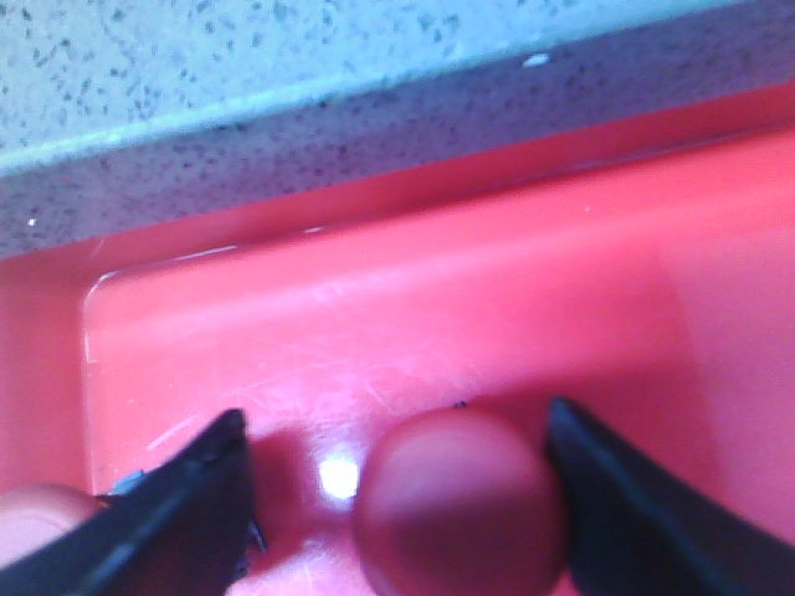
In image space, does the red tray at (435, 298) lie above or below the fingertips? Above
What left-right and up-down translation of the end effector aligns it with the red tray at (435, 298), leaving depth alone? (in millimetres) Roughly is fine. Right: 11 mm, up: 0 mm
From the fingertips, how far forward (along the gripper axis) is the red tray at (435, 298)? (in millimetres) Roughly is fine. 77 mm
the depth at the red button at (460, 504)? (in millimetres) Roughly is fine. 104 mm
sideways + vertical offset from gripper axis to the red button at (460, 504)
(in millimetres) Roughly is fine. Right: 9 mm, down: 0 mm
